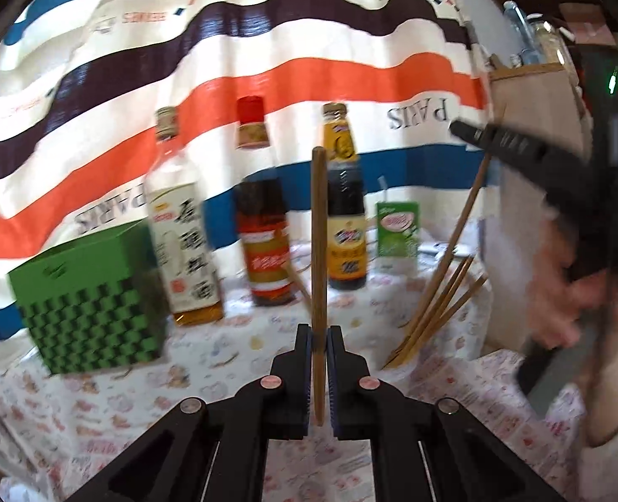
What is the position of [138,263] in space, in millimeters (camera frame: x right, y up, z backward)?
(-170, -10, -216)

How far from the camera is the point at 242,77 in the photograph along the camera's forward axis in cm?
27.9

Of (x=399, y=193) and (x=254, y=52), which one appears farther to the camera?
(x=399, y=193)

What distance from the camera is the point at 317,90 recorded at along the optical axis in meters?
0.286

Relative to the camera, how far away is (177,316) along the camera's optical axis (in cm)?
27.2

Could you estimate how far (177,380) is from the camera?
248 mm

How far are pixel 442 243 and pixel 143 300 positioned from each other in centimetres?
47.9

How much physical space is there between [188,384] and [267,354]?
0.350 ft

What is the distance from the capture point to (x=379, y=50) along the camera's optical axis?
0.310 m

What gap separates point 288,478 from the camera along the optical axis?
0.199 metres

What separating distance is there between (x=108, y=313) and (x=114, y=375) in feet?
0.322

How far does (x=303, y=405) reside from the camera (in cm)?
7.0

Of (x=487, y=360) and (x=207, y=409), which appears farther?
(x=487, y=360)

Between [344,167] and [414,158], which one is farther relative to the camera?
[414,158]

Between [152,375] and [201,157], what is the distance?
0.261 metres

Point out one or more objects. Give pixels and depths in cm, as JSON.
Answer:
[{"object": "green carton", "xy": [397, 229], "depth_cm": 35.8}, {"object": "counter", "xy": [216, 376], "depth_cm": 26.8}, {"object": "striped cloth", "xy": [275, 86], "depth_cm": 28.9}]

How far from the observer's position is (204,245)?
265 mm

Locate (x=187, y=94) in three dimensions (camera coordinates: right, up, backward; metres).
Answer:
(-0.150, 0.196, -0.251)
